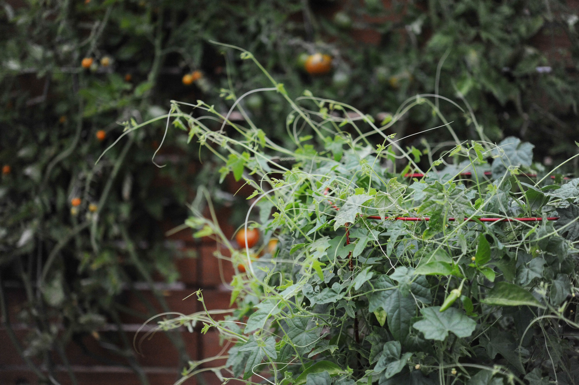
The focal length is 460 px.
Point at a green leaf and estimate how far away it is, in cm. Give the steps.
Pixel: (392, 306)
Endpoints: (377, 278), (407, 333)
Size in the image = √((407 − 377)² + (333 − 278)²) = 63 px
Physical size ≈ 7.8 cm
Distance = focal length × physical size ÷ size in the image = 460 × 7.8 ÷ 63 = 57.0 cm
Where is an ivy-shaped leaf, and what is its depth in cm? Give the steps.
Pixel: (445, 323)
Endpoints: (414, 322), (476, 325)
Size in the image = √((476 − 414)² + (325 − 322)²) = 62 px
Physical size ≈ 7.2 cm
Distance = focal length × physical size ÷ size in the image = 460 × 7.2 ÷ 62 = 53.4 cm
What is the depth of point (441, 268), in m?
0.544
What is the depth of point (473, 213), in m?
0.580
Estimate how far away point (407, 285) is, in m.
0.560
